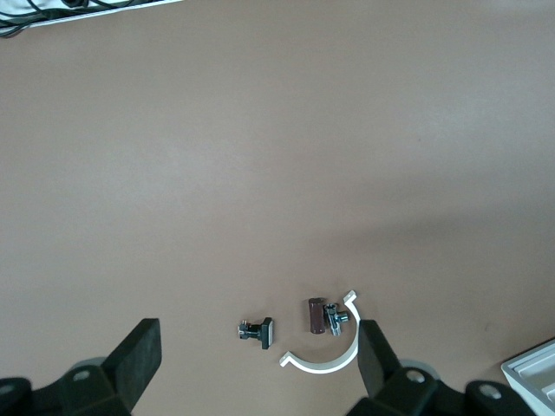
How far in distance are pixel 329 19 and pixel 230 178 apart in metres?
0.34

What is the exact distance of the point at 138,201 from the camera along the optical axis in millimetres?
635

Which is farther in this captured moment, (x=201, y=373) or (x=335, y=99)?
(x=201, y=373)

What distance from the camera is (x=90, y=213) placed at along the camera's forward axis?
63.9 centimetres

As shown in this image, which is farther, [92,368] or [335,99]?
[335,99]

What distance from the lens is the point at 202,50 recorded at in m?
0.60

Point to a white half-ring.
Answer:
(323, 362)

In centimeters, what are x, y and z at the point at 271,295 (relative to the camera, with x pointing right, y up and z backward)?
(-1.6, -16.1, -64.7)

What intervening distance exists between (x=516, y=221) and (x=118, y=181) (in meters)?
0.75

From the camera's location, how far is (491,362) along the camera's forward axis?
65.1cm

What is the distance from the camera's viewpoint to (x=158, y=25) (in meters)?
0.60

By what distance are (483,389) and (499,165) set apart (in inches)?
24.92

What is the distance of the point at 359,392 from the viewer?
0.66m

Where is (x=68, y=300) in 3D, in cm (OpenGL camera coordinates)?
(-41.9, -17.5, -65.8)

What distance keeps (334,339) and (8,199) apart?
684 mm

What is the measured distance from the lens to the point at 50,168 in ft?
2.07

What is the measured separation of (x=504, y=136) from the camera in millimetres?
605

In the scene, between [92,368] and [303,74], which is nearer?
[92,368]
